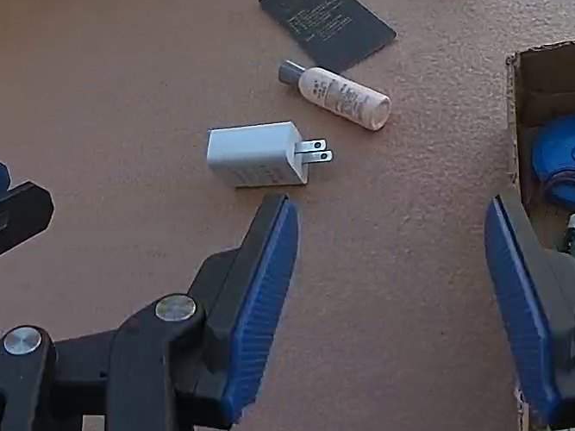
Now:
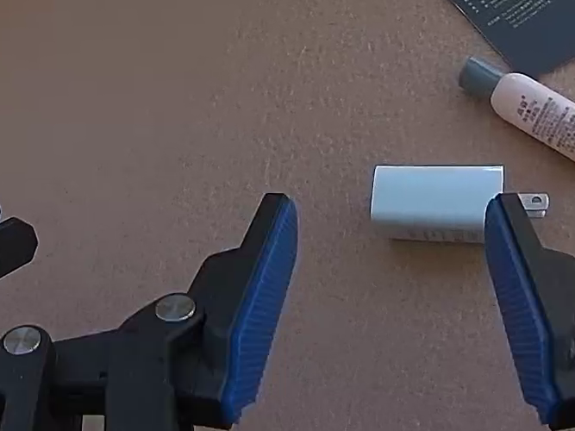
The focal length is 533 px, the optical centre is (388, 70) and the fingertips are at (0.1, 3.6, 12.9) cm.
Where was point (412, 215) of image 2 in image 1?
[233, 160]
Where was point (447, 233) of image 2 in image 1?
[261, 172]
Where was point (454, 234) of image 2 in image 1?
[268, 175]
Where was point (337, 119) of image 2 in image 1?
[201, 114]
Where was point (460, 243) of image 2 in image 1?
[279, 187]
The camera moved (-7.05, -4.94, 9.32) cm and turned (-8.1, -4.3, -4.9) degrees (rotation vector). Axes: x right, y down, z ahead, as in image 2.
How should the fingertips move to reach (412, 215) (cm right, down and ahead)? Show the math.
Same point in image 1: (233, 160)
Lens distortion: small
Corrected for the turn = (233, 160) rotated by (8.1, 4.3, 4.9) degrees = (273, 71)
Shift in y = 71 - 215 = -144 px
Pixels from centre = 71 - 70 = 1 px
Depth = (focal length · move down - pixels from centre · move ahead) / shift = (533 · (-4.94) - 1 · 9.32) / (-144) = (-2633.02 - 9.32) / (-144) = -2642.34 / (-144) = 18.3 cm
Right of the camera = (x - centre x) · depth / focal length = (412 - 388) · 18.3 / 533 = 0.8 cm
Down from the camera = (y - centre y) · depth / focal length = (215 - 70) · 18.3 / 533 = 5.0 cm
From the fingertips = (right, down, depth) - fingertips = (0.8, 5.0, 18.3) - (0.1, 3.6, 12.9) = (0.7, 1.4, 5.4) cm
Between the fingers? no
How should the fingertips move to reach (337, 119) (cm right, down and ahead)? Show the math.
Same point in image 1: (201, 114)
Lens distortion: small
Corrected for the turn = (201, 114) rotated by (8.1, 4.3, 4.9) degrees = (245, 24)
Shift in y = 24 - 119 = -95 px
Pixels from centre = 24 - 70 = -46 px
Depth = (focal length · move down - pixels from centre · move ahead) / shift = (533 · (-4.94) - (-46) · 9.32) / (-95) = (-2633.02 - (-428.72)) / (-95) = -2204.3 / (-95) = 23.2 cm
Right of the camera = (x - centre x) · depth / focal length = (337 - 388) · 23.2 / 533 = -2.2 cm
Down from the camera = (y - centre y) · depth / focal length = (119 - 70) · 23.2 / 533 = 2.1 cm
From the fingertips = (right, down, depth) - fingertips = (-2.2, 2.1, 23.2) - (0.1, 3.6, 12.9) = (-2.3, -1.5, 10.3) cm
Between the fingers? no
